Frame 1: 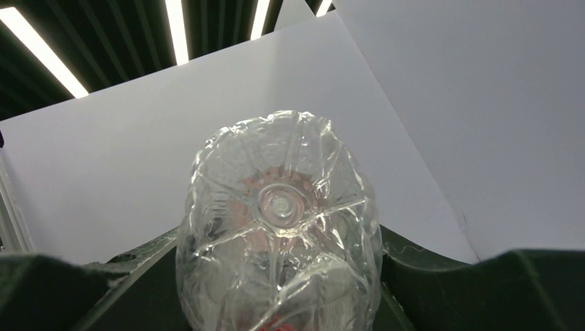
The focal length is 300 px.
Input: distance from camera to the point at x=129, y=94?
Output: Its depth is about 76.9 cm.
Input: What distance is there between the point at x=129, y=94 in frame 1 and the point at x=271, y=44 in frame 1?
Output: roughly 42.1 cm
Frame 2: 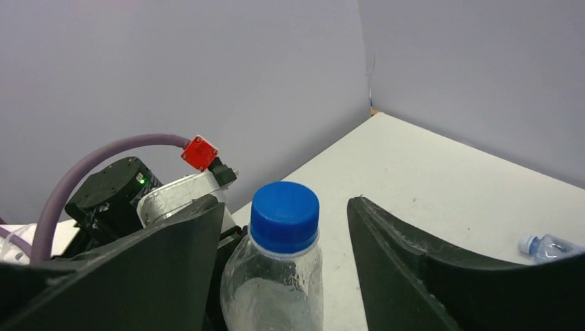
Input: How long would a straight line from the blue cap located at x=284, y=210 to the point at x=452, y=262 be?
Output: The distance is about 6.5 cm.
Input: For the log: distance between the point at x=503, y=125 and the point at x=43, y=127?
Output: The distance is about 91.0 cm.
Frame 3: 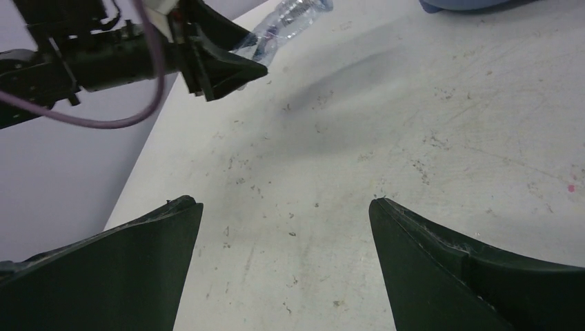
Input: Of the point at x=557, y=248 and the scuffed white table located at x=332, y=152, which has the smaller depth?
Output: The nearer one is the point at x=557, y=248.
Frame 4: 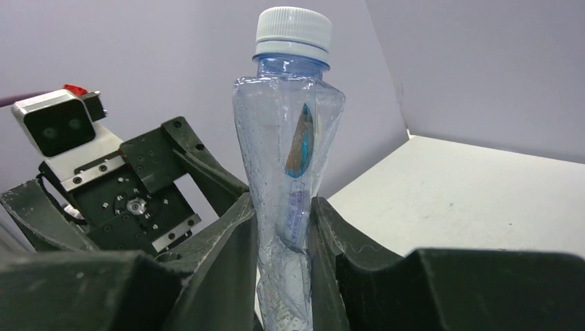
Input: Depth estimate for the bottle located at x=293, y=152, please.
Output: Roughly 11.3 cm from the viewpoint.
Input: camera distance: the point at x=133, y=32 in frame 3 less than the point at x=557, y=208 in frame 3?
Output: no
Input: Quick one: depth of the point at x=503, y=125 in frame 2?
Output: 65.2 cm.
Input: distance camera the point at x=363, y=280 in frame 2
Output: It's about 12.2 cm away.
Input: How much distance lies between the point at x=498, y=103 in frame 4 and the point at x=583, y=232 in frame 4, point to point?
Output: approx 32.7 cm
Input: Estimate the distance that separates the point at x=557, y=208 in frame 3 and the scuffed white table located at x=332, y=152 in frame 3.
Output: Roughly 21.7 cm in a straight line.
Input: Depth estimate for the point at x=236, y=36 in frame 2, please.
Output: It's 63.9 cm away.
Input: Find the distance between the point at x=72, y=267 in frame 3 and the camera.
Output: Close to 6.3 cm.
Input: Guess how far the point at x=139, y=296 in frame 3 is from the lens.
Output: Close to 9.0 cm.
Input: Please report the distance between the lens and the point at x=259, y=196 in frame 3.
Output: About 42.1 cm from the camera.
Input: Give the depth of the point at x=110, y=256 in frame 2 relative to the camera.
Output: It's roughly 7.3 cm from the lens.
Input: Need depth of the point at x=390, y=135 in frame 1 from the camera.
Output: The camera is 92.2 cm from the point at x=390, y=135 in frame 1.
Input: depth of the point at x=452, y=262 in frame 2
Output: Roughly 6.7 cm from the viewpoint.
